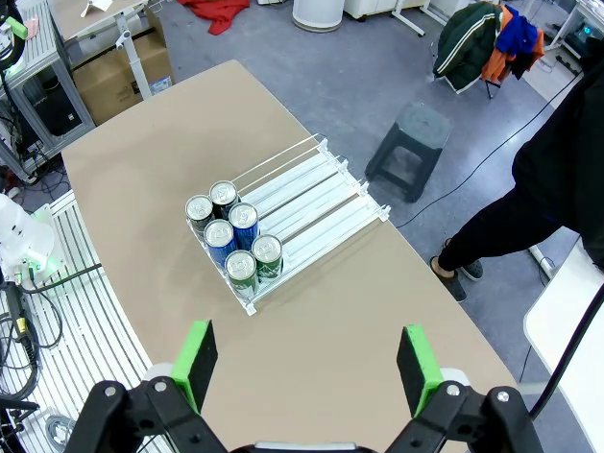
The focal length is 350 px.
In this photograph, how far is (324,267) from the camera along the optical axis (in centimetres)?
71.4

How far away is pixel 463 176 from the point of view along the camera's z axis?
77.69 inches

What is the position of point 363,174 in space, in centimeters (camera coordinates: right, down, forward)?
(34.6, -29.5, 191.3)

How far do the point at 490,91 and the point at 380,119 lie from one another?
1.134 meters

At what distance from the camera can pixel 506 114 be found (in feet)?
7.451

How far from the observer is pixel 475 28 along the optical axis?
1667mm

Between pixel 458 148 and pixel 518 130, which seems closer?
pixel 458 148

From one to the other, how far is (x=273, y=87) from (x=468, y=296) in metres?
1.715

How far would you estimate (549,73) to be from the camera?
8.760ft

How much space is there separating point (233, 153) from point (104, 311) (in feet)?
1.708

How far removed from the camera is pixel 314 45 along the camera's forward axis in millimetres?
2329

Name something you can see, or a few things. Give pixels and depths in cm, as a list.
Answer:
- dispenser (311, 192): 78.4 cm
- grey stool (418, 135): 151.3 cm

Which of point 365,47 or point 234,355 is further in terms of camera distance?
point 365,47

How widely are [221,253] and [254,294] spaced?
10.9cm

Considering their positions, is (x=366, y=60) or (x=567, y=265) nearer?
(x=567, y=265)

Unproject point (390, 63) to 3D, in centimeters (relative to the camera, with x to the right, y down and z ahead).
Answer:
(65.7, -121.6, 233.0)

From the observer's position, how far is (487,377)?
0.631 m

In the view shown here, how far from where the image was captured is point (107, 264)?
683mm
